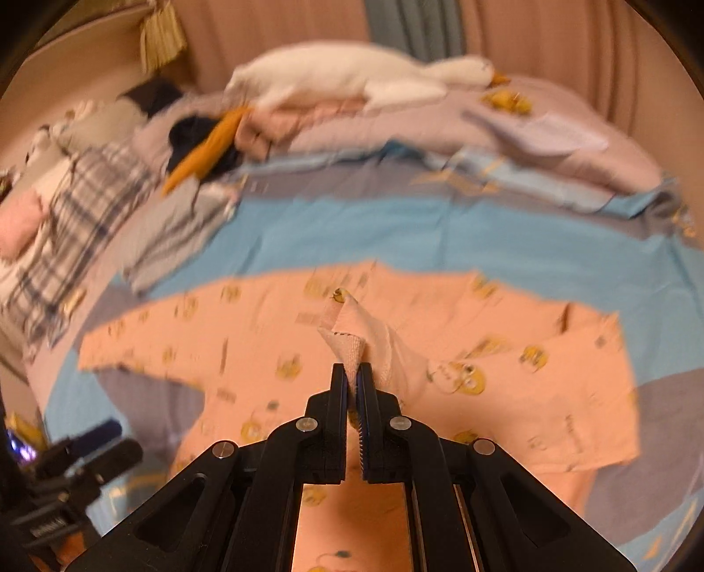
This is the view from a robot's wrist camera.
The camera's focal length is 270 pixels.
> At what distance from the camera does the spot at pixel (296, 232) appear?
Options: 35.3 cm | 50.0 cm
35.3 cm
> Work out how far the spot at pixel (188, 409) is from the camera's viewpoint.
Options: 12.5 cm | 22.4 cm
22.4 cm
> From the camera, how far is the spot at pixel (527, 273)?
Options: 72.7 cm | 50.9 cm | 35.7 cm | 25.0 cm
25.0 cm
